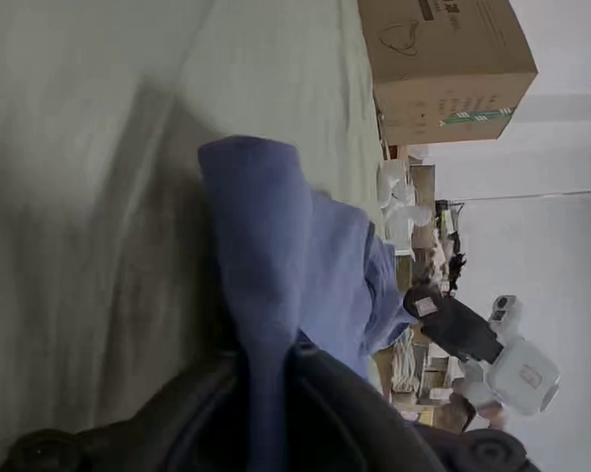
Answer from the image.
From the camera's viewpoint, the farther of the surface at [472, 254] and the surface at [371, 63] is the surface at [472, 254].
From the camera's viewpoint, the farther of the surface at [309, 359] and the surface at [480, 197] is the surface at [480, 197].
From the camera's viewpoint, the farther of the surface at [435, 253] and the surface at [252, 252] is the surface at [435, 253].
The direct distance between the surface at [435, 253] and the surface at [371, 63] works out to 1.93 m.
Along the camera's viewing axis, the surface at [516, 212] is 2.65 m out.
